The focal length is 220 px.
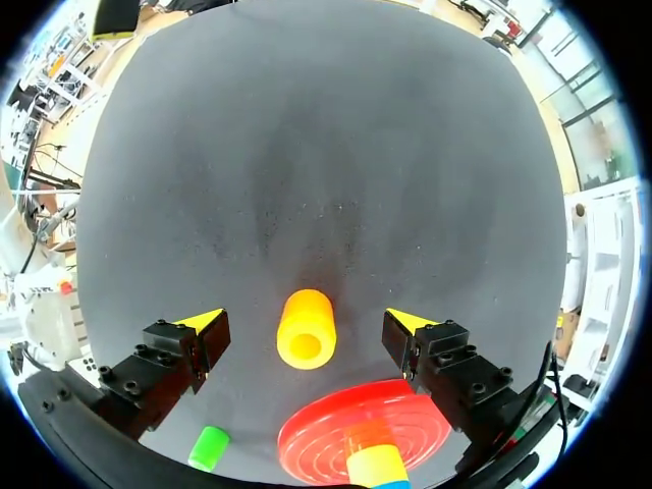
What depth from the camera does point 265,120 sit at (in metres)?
0.141

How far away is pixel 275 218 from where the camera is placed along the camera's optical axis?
13.7 centimetres

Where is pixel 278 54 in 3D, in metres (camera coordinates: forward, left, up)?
(0.144, 0.033, 0.170)

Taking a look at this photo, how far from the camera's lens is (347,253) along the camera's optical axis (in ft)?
0.442

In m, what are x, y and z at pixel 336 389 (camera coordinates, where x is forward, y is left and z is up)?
(0.130, -0.017, -0.112)

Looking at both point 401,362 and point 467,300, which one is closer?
point 401,362

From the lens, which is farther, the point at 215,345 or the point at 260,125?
the point at 260,125

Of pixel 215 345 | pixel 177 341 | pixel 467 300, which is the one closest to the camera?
pixel 177 341

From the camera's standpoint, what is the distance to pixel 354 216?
13.6cm

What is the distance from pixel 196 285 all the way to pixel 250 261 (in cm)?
4.7

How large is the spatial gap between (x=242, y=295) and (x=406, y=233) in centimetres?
11.7

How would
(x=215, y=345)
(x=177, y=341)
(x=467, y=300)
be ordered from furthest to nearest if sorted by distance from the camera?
(x=467, y=300) → (x=215, y=345) → (x=177, y=341)

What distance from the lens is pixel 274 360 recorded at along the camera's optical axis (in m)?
0.133

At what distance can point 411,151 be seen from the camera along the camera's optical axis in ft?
0.448

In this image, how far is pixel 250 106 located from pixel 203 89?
2.46 inches

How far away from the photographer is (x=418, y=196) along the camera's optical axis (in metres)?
0.135

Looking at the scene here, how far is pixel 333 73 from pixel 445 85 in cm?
11.0

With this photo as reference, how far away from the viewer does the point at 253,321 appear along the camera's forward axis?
134 millimetres

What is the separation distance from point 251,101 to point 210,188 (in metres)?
0.078

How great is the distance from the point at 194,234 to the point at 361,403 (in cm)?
17.0

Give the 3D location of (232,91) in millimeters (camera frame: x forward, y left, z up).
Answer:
(143, 69, 125)

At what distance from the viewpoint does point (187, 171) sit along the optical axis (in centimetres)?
14.1
